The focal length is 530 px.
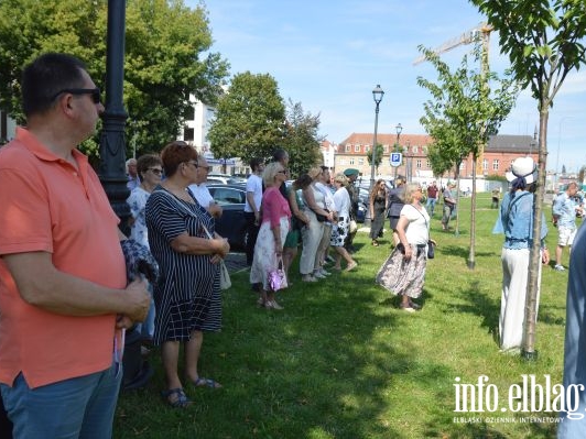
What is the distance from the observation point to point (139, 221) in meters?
5.45

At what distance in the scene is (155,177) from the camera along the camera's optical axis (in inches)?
218

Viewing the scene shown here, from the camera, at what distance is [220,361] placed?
5.15 meters

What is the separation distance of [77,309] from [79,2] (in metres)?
28.9

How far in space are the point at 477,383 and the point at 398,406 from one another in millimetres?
1034

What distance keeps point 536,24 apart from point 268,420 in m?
4.35

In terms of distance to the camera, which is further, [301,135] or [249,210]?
[301,135]

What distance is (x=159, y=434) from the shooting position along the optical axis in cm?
368

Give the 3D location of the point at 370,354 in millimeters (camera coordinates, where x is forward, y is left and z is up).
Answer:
(5618, -822, -1434)

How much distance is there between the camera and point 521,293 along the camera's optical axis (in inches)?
230

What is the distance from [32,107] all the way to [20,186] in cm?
33

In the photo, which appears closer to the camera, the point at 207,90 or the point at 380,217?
the point at 380,217

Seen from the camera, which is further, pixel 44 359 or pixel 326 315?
pixel 326 315

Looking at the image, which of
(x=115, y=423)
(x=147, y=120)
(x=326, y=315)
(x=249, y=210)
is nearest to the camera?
(x=115, y=423)

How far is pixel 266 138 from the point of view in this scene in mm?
53869

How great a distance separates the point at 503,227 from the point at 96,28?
26265mm

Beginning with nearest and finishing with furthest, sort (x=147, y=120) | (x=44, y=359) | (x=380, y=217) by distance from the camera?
(x=44, y=359), (x=380, y=217), (x=147, y=120)

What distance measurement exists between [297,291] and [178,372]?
3819 mm

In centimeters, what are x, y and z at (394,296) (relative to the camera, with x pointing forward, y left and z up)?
(831, -160, -121)

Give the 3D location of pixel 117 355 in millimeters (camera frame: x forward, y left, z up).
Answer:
(2088, 688, -535)

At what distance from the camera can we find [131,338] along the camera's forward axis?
4218 millimetres

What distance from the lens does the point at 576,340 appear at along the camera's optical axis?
5.83 ft

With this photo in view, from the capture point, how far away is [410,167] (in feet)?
145
